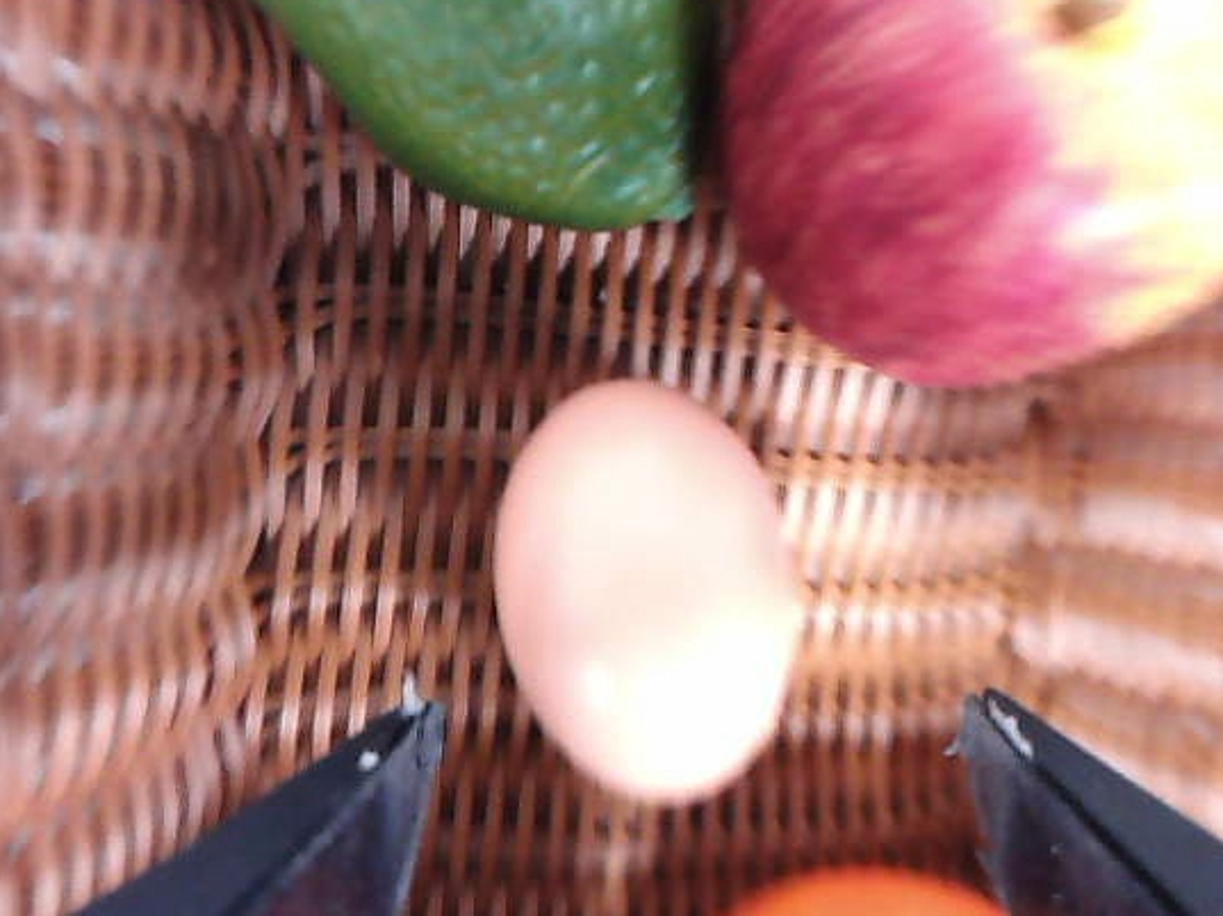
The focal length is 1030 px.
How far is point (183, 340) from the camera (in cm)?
14.2
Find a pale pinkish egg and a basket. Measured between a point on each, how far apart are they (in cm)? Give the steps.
Pale pinkish egg: at (650, 609), depth ≈ 13.5 cm
Basket: at (260, 370), depth ≈ 15.5 cm
Difference across the image ≈ 6.8 cm
Depth difference = 15.5 − 13.5 = 2.0 cm
Total distance = √(difference across the image² + depth difference²) = √(6.8² + 2.0²) = 7.1 cm
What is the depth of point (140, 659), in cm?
14.2
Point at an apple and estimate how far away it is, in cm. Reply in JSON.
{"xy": [1010, 146], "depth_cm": 10.5}
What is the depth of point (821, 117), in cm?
11.3
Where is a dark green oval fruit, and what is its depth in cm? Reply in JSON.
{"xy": [524, 67], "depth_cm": 11.9}
